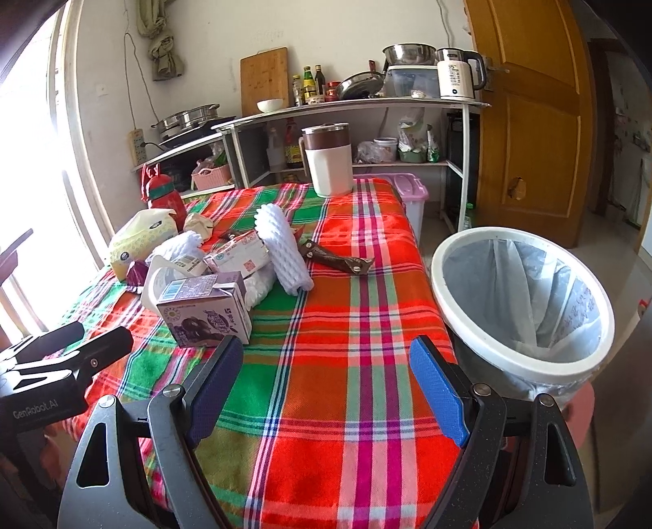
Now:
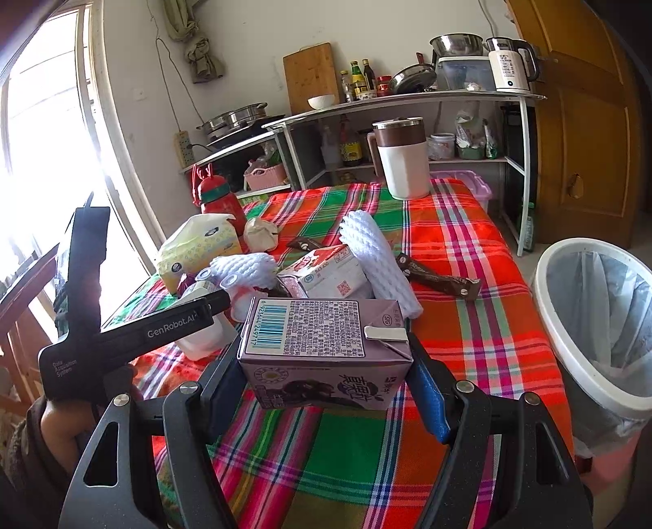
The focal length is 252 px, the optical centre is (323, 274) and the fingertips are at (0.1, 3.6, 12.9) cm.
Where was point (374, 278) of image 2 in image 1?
[273, 257]
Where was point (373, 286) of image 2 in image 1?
[273, 263]
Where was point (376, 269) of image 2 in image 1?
[275, 250]
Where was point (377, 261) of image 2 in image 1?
[277, 243]
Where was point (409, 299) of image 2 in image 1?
[300, 272]
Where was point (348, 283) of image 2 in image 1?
[253, 261]
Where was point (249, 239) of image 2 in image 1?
[186, 231]
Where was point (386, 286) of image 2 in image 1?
[281, 263]
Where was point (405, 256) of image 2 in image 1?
[311, 242]
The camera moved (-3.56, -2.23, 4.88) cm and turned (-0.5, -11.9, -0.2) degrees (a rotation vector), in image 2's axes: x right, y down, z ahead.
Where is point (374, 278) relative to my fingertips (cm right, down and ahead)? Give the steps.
Same point in image 1: (273, 257)
Lens distortion: small
Without the rotation = (273, 257) rotated by (0.5, 11.9, 0.2) degrees = (326, 255)
Disparity in x = 326 - 374 = -48 px
Pixels from centre = 326 - 323 = 3 px
Depth = (focal length * move right - pixels from centre * move ahead) / disparity = (252 * (-3.56) - 3 * 4.88) / (-48) = (-897.12 - 14.64) / (-48) = -911.76 / (-48) = 19.0 cm
Right of the camera = (x - centre x) * depth / focal length = (374 - 323) * 19.0 / 252 = 3.8 cm
Down from the camera = (y - centre y) * depth / focal length = (278 - 274) * 19.0 / 252 = 0.3 cm
Offset = (right, down, depth) - fingertips = (3.8, 0.3, 19.0) - (0.1, 3.6, 12.9) = (3.7, -3.3, 6.1) cm
Would the fingertips close on that exact spot? no
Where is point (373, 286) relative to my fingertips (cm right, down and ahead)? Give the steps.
Same point in image 1: (273, 263)
Lens distortion: small
Without the rotation = (273, 263) rotated by (0.5, 11.9, 0.2) degrees = (326, 261)
Disparity in x = 326 - 373 = -47 px
Pixels from centre = 326 - 323 = 3 px
Depth = (focal length * move right - pixels from centre * move ahead) / disparity = (252 * (-3.56) - 3 * 4.88) / (-47) = (-897.12 - 14.64) / (-47) = -911.76 / (-47) = 19.4 cm
Right of the camera = (x - centre x) * depth / focal length = (373 - 323) * 19.4 / 252 = 3.8 cm
Down from the camera = (y - centre y) * depth / focal length = (286 - 274) * 19.4 / 252 = 0.9 cm
Offset = (right, down, depth) - fingertips = (3.8, 0.9, 19.4) - (0.1, 3.6, 12.9) = (3.7, -2.7, 6.5) cm
Would the fingertips close on that exact spot? no
